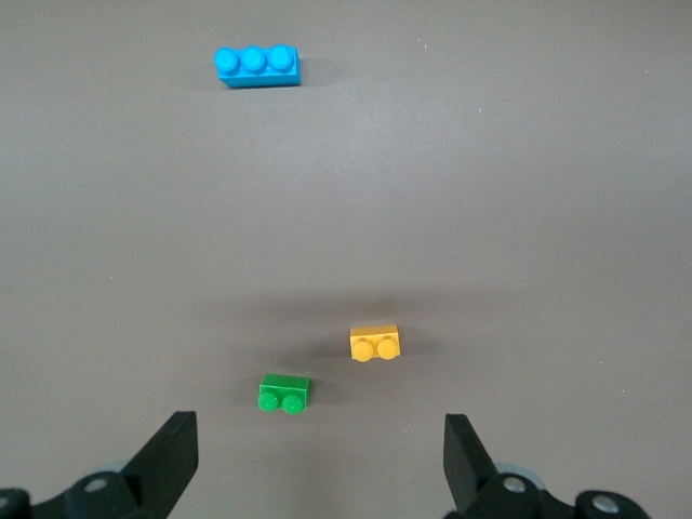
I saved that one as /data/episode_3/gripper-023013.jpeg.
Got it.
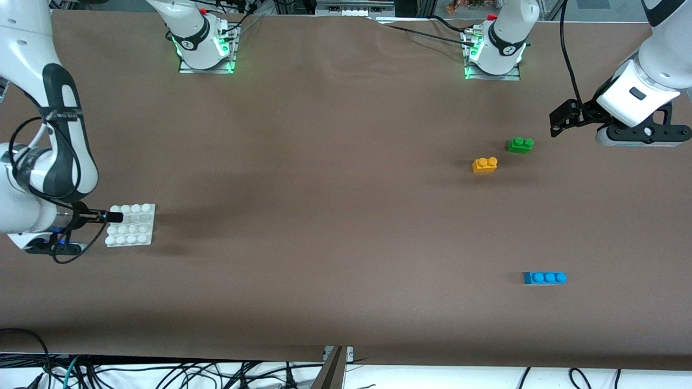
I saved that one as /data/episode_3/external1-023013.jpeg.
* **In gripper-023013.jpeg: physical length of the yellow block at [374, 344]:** 62 millimetres
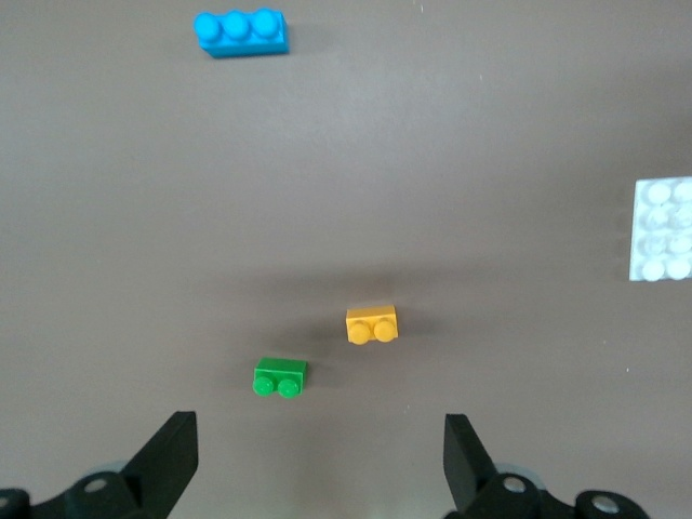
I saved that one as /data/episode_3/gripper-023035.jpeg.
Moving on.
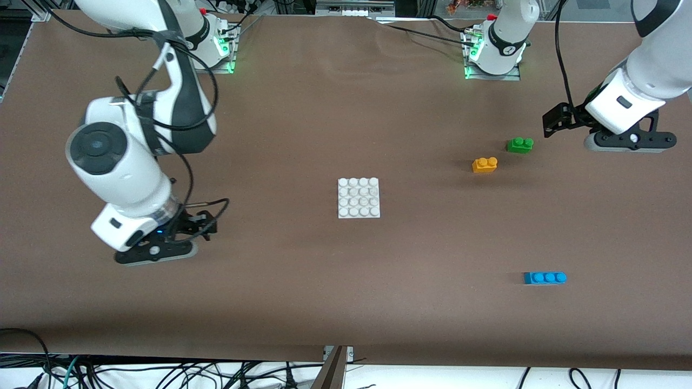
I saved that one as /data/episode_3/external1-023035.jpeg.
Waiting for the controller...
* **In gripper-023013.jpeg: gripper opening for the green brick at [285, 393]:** 64 millimetres
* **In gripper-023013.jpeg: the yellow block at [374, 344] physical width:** 40 millimetres
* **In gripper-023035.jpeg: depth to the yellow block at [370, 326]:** 521 millimetres
